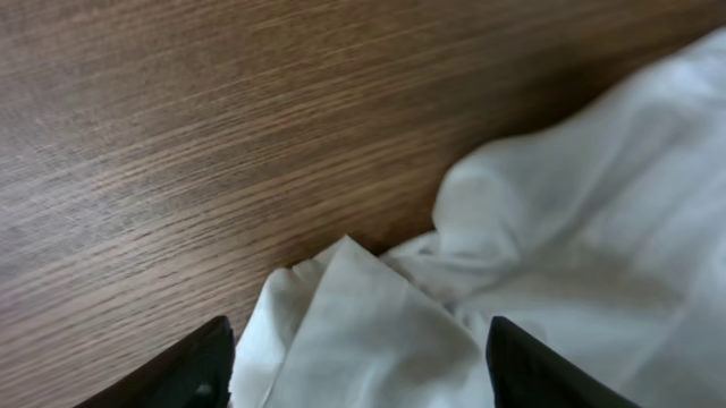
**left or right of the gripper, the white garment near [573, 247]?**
Pretty sure it's right.

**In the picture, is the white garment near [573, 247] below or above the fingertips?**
The white garment near [573, 247] appears above the fingertips in the picture.

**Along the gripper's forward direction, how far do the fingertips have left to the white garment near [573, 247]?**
About 4.8 centimeters.

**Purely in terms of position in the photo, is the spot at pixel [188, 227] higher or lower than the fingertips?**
The spot at pixel [188, 227] is higher in the photo.

